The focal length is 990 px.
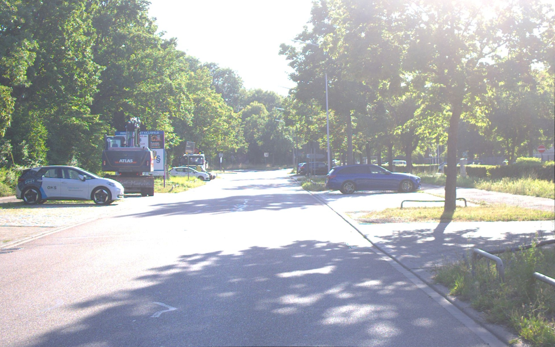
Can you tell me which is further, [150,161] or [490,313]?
[150,161]

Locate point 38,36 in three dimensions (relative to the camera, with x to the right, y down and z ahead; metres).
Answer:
(-12.75, -7.15, 53.33)

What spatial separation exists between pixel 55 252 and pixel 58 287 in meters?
6.07

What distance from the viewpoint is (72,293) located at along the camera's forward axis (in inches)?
462

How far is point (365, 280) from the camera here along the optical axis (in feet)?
42.9

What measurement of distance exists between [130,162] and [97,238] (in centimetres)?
2884

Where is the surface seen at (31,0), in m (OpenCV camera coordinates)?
(-13.40, -9.24, 54.28)

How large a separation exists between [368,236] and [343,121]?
5192 cm

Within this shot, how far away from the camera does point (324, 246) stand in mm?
18869

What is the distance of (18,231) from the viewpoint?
24610 mm

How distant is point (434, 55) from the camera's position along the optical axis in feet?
82.2

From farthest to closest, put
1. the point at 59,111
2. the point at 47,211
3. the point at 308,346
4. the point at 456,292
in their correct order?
the point at 59,111, the point at 47,211, the point at 456,292, the point at 308,346

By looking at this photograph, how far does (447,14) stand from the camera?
2768cm

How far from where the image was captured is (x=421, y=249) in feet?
58.1

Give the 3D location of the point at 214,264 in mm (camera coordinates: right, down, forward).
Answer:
(-937, 1436, 15184)

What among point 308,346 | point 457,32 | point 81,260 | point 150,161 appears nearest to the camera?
point 308,346

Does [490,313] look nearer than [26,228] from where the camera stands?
Yes

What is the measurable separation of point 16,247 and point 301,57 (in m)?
41.9

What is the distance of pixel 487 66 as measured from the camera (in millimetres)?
26137

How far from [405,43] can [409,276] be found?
1229 centimetres

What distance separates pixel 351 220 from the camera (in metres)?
26.9

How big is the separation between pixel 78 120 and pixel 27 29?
629 cm

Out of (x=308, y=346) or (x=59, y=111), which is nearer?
(x=308, y=346)
